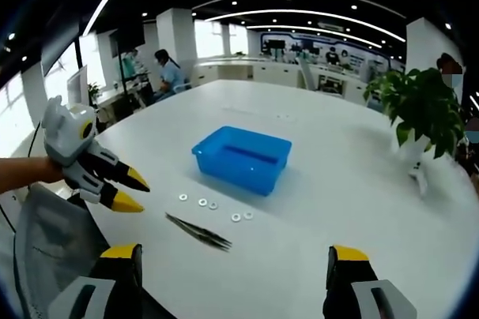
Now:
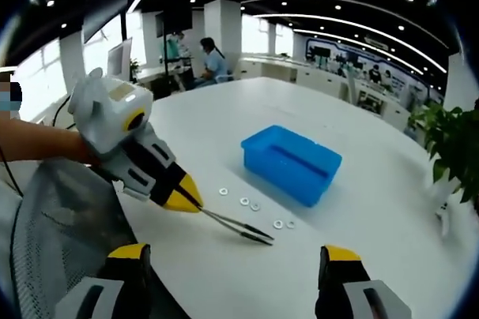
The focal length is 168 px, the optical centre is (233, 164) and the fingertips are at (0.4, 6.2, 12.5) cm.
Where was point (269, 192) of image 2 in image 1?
[225, 190]
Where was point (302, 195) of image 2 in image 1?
[256, 186]
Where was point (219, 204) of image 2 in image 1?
[180, 209]
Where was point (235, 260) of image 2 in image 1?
[202, 259]
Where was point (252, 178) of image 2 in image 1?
[208, 180]
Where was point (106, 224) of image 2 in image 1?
[91, 253]
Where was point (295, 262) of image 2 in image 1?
[259, 251]
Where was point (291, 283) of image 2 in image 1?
[259, 272]
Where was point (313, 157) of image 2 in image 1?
[264, 148]
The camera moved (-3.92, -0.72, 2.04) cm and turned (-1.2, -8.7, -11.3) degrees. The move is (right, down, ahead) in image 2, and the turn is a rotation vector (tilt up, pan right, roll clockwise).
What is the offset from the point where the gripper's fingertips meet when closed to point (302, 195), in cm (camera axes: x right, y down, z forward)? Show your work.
Match in image 1: (256, 186)
Lens distortion: too large to triangulate
Depth by eye: about 25.3 cm
Right of the camera: about 11.1 cm
Down from the camera: about 5.0 cm
Offset = (right, down, depth) - fingertips = (11.1, 5.0, 25.3) - (0.4, 6.2, 12.5) = (10.7, -1.2, 12.8) cm
Between the fingers? no
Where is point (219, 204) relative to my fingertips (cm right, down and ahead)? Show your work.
Match in image 1: (180, 209)
Lens distortion: too large to triangulate
Depth by eye: about 26.2 cm
Right of the camera = (x - centre x) * depth / focal length = (219 - 233) * 26.2 / 168 = -2.2 cm
Down from the camera = (y - centre y) * depth / focal length = (204 - 164) * 26.2 / 168 = 6.2 cm
Offset = (right, down, depth) - fingertips = (-2.2, 6.2, 26.2) - (0.4, 6.2, 12.5) = (-2.6, 0.0, 13.7) cm
Between the fingers? no
